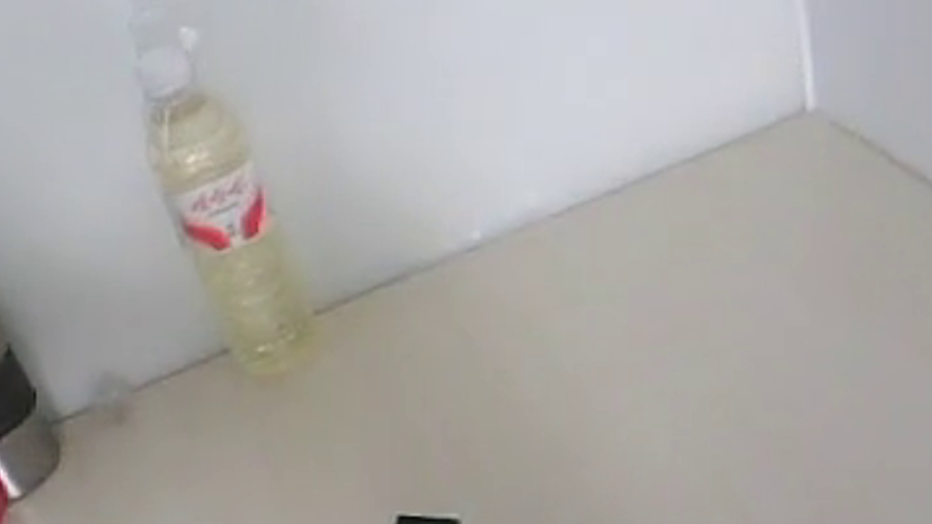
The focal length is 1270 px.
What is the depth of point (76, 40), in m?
0.78
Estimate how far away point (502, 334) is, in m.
0.89
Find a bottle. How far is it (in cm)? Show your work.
Position in the image: (233, 241)
Edges: (159, 48), (283, 368)
Size in the image = sqrt((283 - 159)^2 + (368 - 48)^2) = 343 px
True size ≈ 23.3 cm
Depth = focal length * true size / size in the image = 1270 * 23.3 / 343 = 86.3 cm
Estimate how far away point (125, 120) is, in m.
0.82
